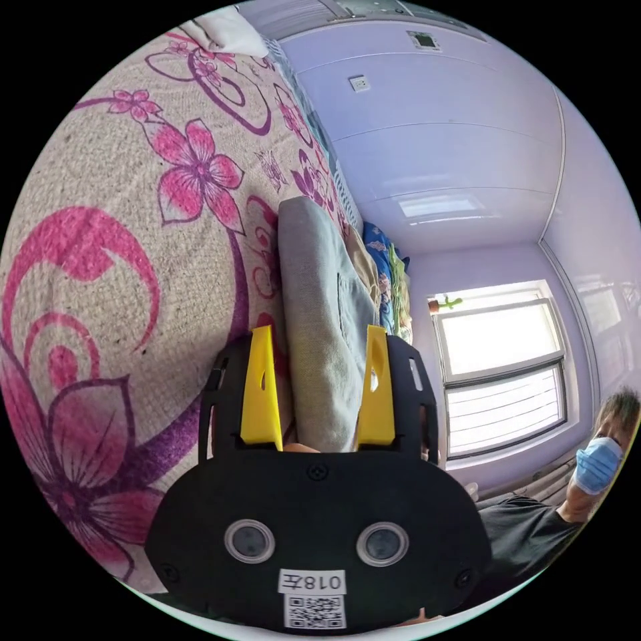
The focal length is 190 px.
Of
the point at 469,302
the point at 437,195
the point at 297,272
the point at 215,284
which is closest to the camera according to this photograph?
the point at 215,284

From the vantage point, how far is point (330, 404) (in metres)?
0.180

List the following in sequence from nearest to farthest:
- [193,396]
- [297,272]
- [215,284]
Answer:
[193,396], [215,284], [297,272]

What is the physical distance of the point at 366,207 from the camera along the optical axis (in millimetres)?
1402

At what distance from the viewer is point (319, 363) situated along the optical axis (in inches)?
7.26

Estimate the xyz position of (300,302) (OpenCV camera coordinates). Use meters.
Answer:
(-0.023, -0.025, 0.195)

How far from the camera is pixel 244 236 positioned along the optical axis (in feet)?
0.557

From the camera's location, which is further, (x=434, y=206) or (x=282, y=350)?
(x=434, y=206)

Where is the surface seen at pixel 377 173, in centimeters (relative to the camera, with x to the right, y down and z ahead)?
(42.2, -116.1, 111.6)

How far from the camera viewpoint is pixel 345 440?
0.606 feet

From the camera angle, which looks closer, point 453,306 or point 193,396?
point 193,396

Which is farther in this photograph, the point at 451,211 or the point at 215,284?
the point at 451,211

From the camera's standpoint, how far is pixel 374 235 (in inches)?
53.77

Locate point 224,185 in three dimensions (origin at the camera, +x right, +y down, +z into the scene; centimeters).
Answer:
(-9.7, -13.7, 13.9)

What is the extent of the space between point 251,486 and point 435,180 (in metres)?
1.852

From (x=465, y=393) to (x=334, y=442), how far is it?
6.350 feet

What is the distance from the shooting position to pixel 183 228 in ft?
0.330

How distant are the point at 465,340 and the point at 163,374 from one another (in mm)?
1952

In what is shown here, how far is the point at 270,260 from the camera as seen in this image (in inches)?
8.30

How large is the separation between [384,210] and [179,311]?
1.770 m

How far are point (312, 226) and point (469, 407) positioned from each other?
2083mm

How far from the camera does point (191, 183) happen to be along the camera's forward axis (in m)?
0.102

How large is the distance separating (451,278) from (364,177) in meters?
1.267
